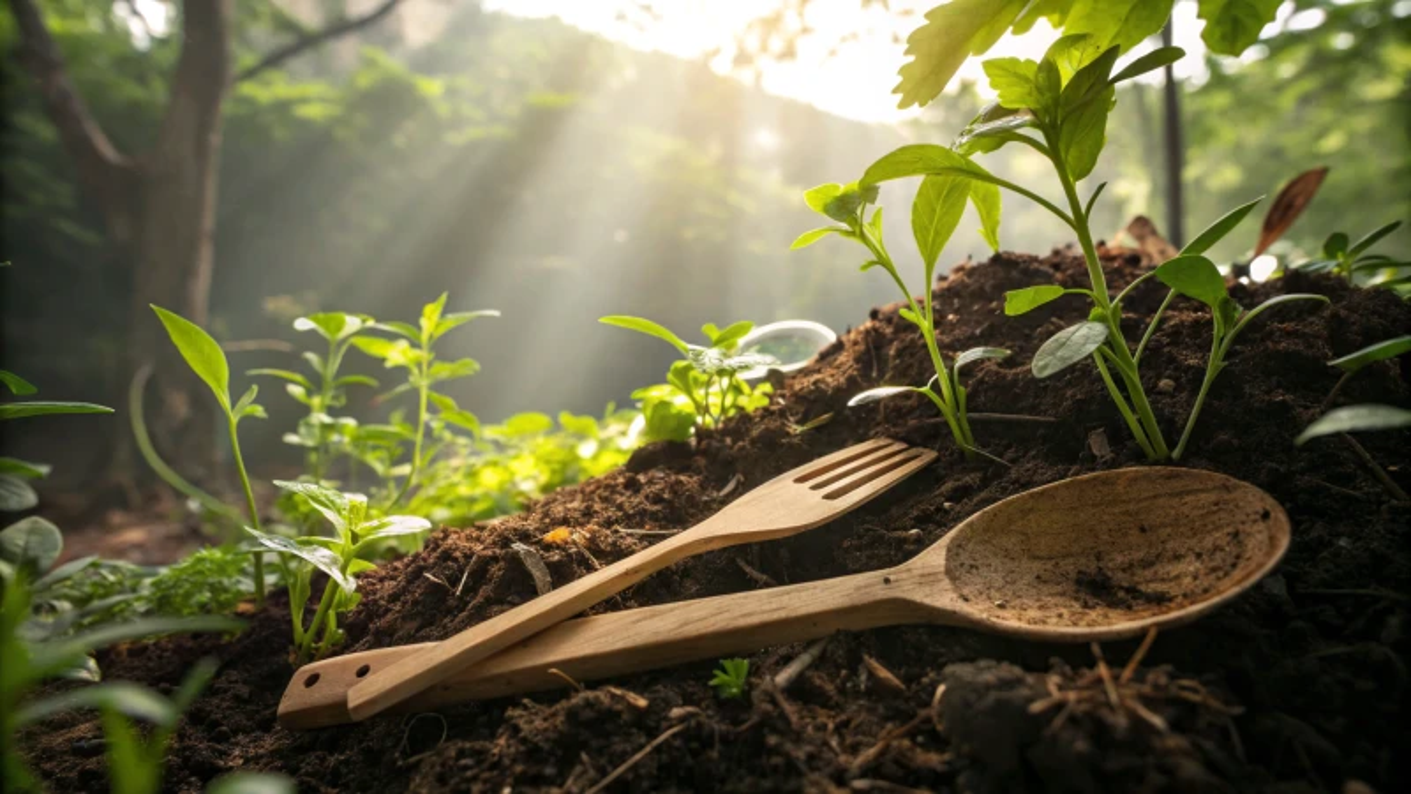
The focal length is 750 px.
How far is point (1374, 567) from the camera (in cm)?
17.6
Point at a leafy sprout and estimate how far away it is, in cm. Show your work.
Pixel: (330, 561)
Edges: (297, 662), (355, 494)
Size in the image = √((355 - 297)² + (662 - 494)²) = 178 px
Physical size ≈ 5.3 cm
Depth = focal length · physical size / size in the image = 750 · 5.3 / 178 = 22.3 cm
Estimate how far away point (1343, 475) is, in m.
0.201
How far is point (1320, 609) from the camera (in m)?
0.174
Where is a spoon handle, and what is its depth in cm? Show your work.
Pixel: (618, 644)
Edges: (279, 708), (925, 607)
Size in the image = √((925 - 279)² + (708 - 607)²) = 654 px
Physical size ≈ 16.6 cm
Depth = focal length · physical size / size in the image = 750 · 16.6 / 654 = 19.0 cm
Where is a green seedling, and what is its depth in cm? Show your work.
Pixel: (233, 411)
Edges: (187, 320), (261, 606)
Size in the image = √((261 - 187)² + (606 - 320)²) = 295 px
Physical size ≈ 9.3 cm
Depth = focal length · physical size / size in the image = 750 · 9.3 / 295 = 23.6 cm
